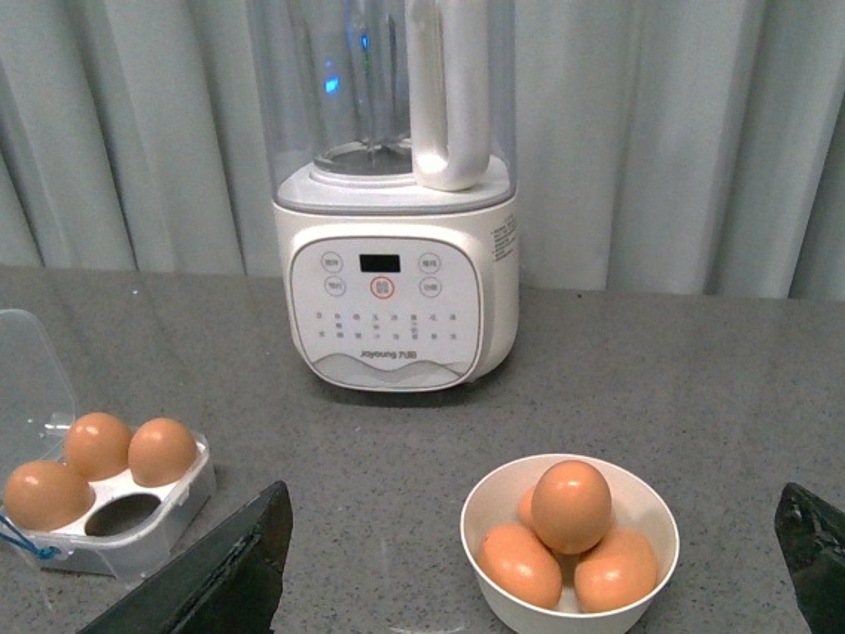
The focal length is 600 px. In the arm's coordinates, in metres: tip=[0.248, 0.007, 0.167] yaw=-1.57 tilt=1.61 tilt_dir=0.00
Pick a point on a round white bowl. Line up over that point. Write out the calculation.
Round white bowl: pixel (570, 633)
Where the gripper would land: below the picture
Error right in the picture ≈ 0.035 m
Error up in the picture ≈ 0.119 m
Picture right, in the arm's axes = (cos(yaw), sin(yaw)) = (cos(-1.57), sin(-1.57)) = (0.001, -1.000)
Picture up, in the arm's axes = (-sin(yaw), cos(yaw)) = (1.000, 0.001)
Move = error right · picture right + error up · picture up = 0.035 · (0.001, -1.000) + 0.119 · (1.000, 0.001) = (0.119, -0.035) m
New position = tip + move = (0.248, 0.007) + (0.119, -0.035) = (0.367, -0.028) m
Distance to move = √(0.119² + (-0.035)²) = 0.124 m
Lined up before moving (within 0.02 m)? 0.124 ≥ 0.02, so no
